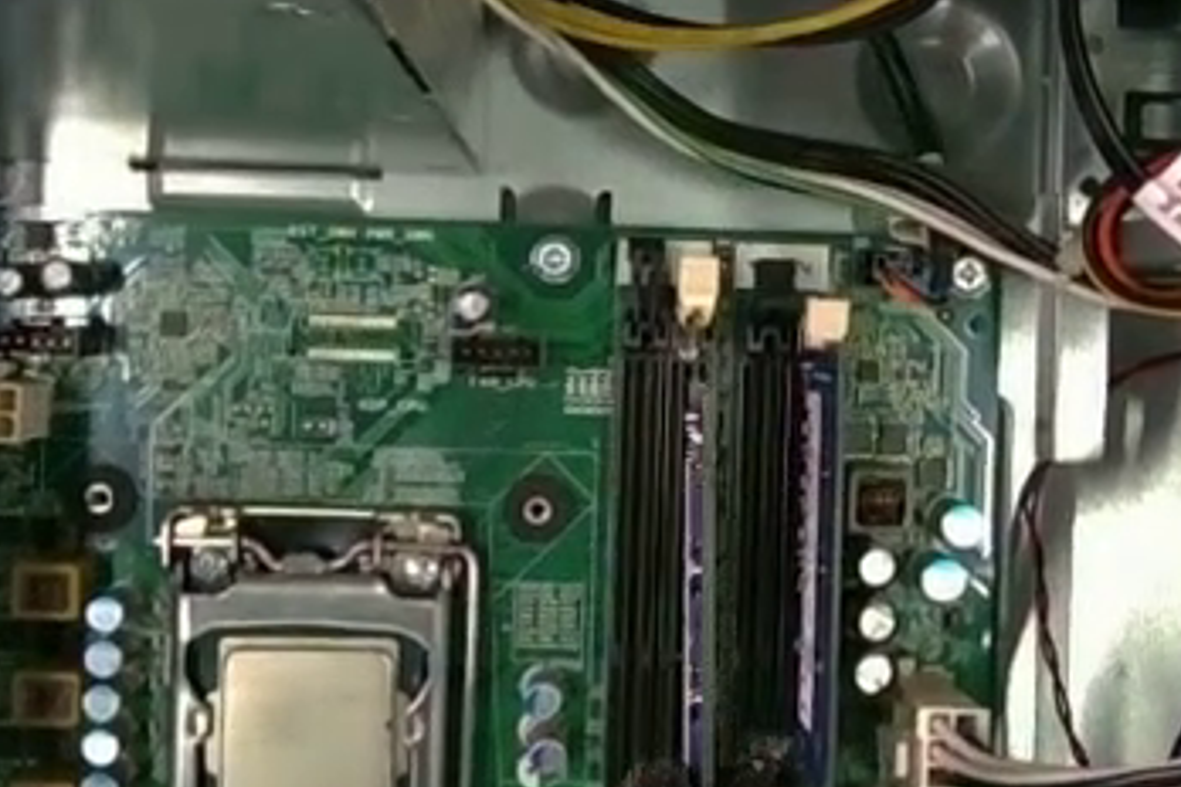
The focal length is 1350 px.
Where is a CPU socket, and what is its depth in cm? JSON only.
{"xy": [313, 697], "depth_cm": 22.6}
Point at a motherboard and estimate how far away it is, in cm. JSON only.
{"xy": [127, 605], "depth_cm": 22.8}
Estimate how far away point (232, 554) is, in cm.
22.7
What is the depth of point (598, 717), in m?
0.234
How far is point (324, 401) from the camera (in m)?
0.233
